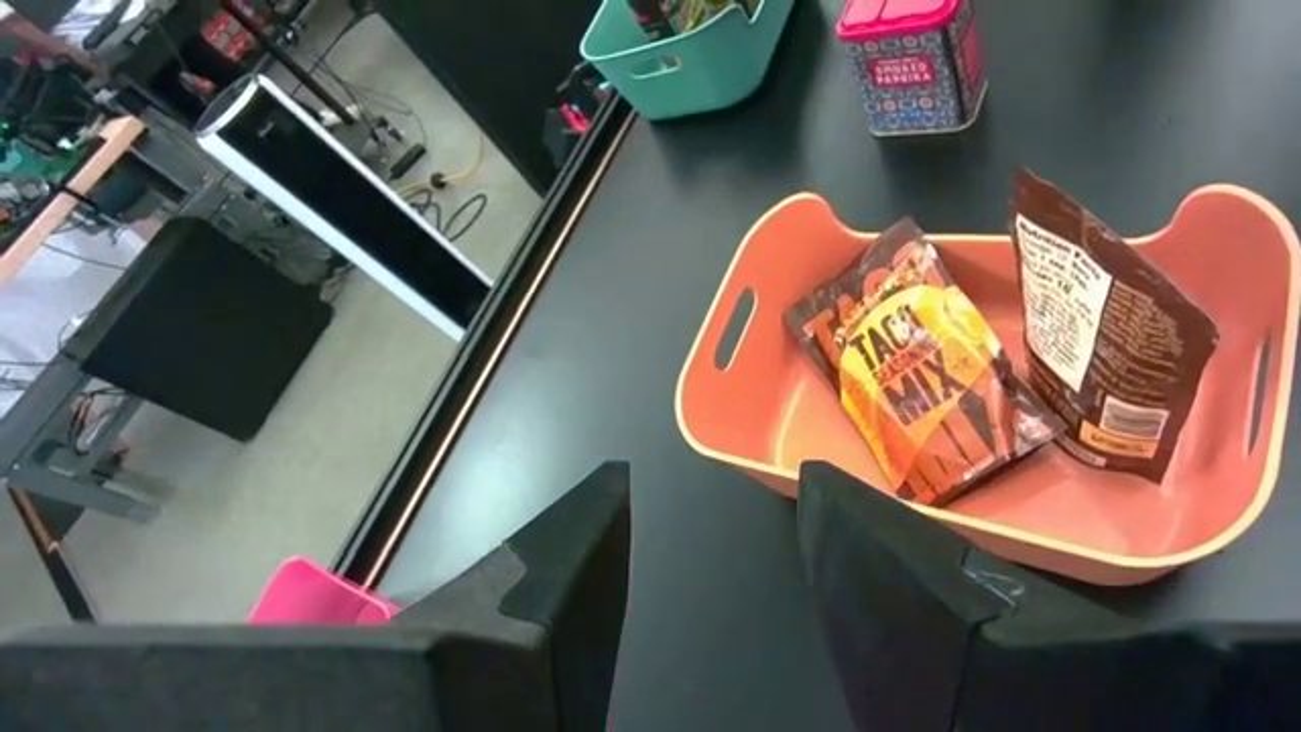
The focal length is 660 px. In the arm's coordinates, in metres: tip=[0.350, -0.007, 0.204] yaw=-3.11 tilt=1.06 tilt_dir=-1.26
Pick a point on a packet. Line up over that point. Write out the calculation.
Packet: at (897, 336)
Where the gripper would land: (923, 703)
Gap right in the image ≈ 0.030 m (measured parallel to the ground, though from here the point appears left of the landing spot)
Gap up in the image ≈ 0.146 m
Image right, in the arm's axes = (cos(yaw), sin(yaw)) = (cos(-3.11), sin(-3.11)) = (-1.000, -0.032)
Image up, in the arm's axes = (-sin(yaw), cos(yaw)) = (0.032, -1.000)
Move = gap right × image right + gap up × image up = 0.030 × (-1.000, -0.032) + 0.146 × (0.032, -1.000) = (-0.025, -0.147) m
Target = tip + move = (0.350, -0.007) + (-0.025, -0.147) = (0.325, -0.154) m
Distance to move = √((-0.025)² + (-0.147)²) = 0.149 m
Lined up already (within 0.02 m)? 0.149 ≥ 0.02, so no
